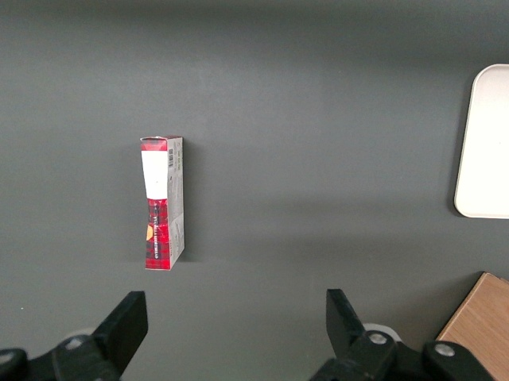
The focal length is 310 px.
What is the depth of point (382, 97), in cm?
51.6
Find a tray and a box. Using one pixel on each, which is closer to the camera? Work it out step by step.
Tray: pixel (485, 142), depth ≈ 53.0 cm
Box: pixel (162, 202), depth ≈ 45.3 cm
Depths: 45.3 < 53.0
Closer: box
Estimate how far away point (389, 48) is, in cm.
50.0
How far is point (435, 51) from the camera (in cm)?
50.1
